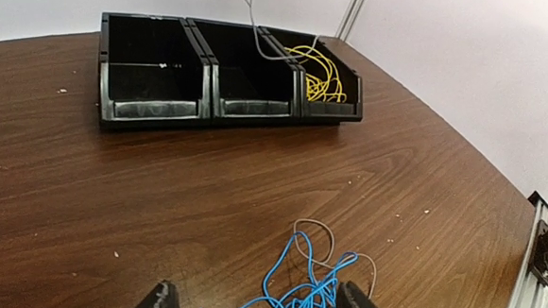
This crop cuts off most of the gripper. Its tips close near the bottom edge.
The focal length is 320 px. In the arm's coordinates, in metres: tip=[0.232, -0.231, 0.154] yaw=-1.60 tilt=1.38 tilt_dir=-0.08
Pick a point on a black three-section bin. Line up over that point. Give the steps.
Black three-section bin: pixel (173, 72)
Going straight down, the gripper lands: below the picture
Error right in the picture ≈ -0.092 m
Error up in the picture ≈ 0.375 m
Picture right, in the arm's axes = (cos(yaw), sin(yaw)) = (cos(-1.60), sin(-1.60)) = (-0.029, -1.000)
Picture up, in the arm's axes = (-sin(yaw), cos(yaw)) = (1.000, -0.029)
Move = error right × picture right + error up × picture up = -0.092 × (-0.029, -1.000) + 0.375 × (1.000, -0.029) = (0.378, 0.081) m
Target = tip + move = (0.232, -0.231) + (0.378, 0.081) = (0.610, -0.150) m
Distance to move = √(0.378² + 0.081²) = 0.387 m
Lined up already (within 0.02 m)? 0.387 ≥ 0.02, so no
